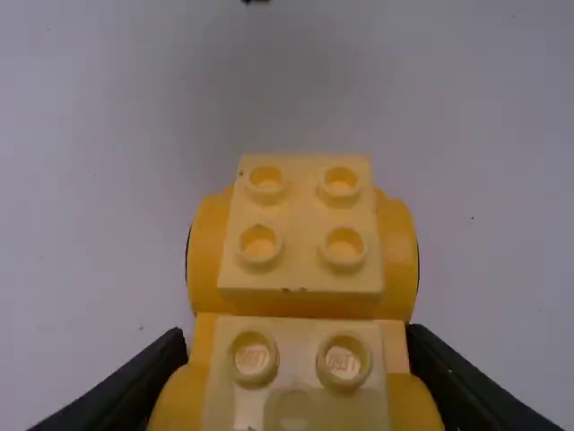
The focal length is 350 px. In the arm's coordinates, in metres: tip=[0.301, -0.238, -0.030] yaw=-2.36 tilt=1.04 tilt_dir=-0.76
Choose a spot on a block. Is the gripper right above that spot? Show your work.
Block: pixel (283, 373)
Where the gripper would land: (296, 346)
Error right in the image ≈ -0.001 m
Error up in the image ≈ -0.012 m
Image right, in the arm's axes = (cos(yaw), sin(yaw)) = (cos(-2.36), sin(-2.36)) = (-0.710, -0.704)
Image up, in the arm's axes = (-sin(yaw), cos(yaw)) = (0.704, -0.710)
Move = error right · image right + error up · image up = -0.001 · (-0.710, -0.704) + (-0.012) · (0.704, -0.710) = (-0.008, 0.009) m
New position = tip + move = (0.301, -0.238) + (-0.008, 0.009) = (0.293, -0.229) m
Distance to move = √((-0.008)² + 0.009²) = 0.012 m
Lined up (within 0.02 m)? 0.012 < 0.02, so yes
